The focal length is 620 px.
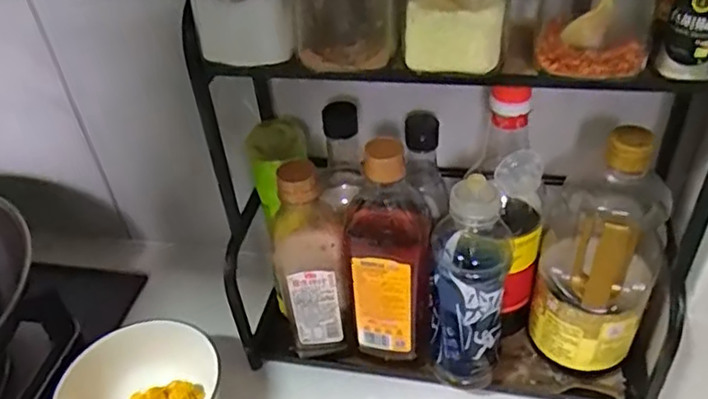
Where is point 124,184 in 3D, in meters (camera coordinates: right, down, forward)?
(-0.378, -0.025, 1.023)

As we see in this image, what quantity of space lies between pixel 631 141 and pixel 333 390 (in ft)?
1.251

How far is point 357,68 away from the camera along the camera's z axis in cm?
44.4

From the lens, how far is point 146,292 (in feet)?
2.558

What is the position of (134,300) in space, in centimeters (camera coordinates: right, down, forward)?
(-27.2, 12.5, 77.0)

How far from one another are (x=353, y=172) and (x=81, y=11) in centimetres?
32.6

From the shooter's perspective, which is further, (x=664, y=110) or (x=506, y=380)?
(x=506, y=380)

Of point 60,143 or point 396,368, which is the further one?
point 60,143

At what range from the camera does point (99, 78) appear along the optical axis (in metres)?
0.789

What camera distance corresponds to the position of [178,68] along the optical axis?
78.9 centimetres

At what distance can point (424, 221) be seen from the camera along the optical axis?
0.561m

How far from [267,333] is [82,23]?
1.275 ft

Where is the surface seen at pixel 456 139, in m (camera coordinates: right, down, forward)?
(0.102, -0.059, 0.617)

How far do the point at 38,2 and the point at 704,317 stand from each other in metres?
0.677

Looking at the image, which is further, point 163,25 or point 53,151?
point 53,151

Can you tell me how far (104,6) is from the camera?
24.55 inches

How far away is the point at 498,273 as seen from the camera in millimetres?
514

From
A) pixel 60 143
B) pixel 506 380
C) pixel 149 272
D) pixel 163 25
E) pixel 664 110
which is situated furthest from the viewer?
pixel 60 143

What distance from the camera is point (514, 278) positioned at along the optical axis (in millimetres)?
597

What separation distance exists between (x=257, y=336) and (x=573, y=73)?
429mm

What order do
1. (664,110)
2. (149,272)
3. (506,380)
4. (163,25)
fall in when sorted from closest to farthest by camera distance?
(664,110), (506,380), (163,25), (149,272)

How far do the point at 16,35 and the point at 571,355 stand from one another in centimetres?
66.9

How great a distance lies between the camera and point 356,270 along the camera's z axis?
0.554 m
